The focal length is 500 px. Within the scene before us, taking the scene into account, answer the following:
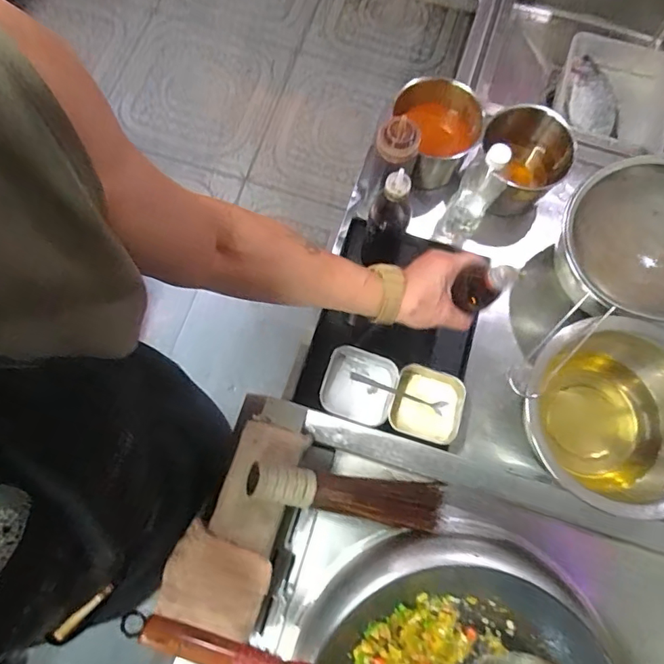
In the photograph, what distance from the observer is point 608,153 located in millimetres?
924

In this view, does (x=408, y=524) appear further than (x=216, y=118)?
No

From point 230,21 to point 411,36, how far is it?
2.295 ft

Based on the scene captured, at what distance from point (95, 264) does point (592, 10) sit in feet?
4.474

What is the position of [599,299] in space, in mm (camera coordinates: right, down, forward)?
(384, -47, 717)

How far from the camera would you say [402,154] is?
715 mm

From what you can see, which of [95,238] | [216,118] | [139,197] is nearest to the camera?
[95,238]

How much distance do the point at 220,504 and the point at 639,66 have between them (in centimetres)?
128.7

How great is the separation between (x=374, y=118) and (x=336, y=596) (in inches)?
62.71

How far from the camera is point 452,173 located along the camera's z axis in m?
0.924

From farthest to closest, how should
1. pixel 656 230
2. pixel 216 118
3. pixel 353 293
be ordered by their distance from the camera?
pixel 216 118
pixel 656 230
pixel 353 293

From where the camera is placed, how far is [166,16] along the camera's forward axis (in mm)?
1815

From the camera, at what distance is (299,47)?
6.087ft

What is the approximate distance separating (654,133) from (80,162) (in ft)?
4.708

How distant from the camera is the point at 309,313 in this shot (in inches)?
65.20

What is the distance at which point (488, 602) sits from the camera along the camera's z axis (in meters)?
0.635

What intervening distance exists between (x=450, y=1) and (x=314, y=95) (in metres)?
0.619

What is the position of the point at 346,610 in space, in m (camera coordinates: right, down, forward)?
(0.018, 0.348, 0.625)

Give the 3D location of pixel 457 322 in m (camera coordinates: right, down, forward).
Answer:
(0.162, -0.013, 0.650)

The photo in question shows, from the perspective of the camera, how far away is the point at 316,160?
1757mm

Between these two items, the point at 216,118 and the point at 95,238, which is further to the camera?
the point at 216,118

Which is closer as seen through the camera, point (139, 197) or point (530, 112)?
point (139, 197)

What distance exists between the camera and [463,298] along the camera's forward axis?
0.658m
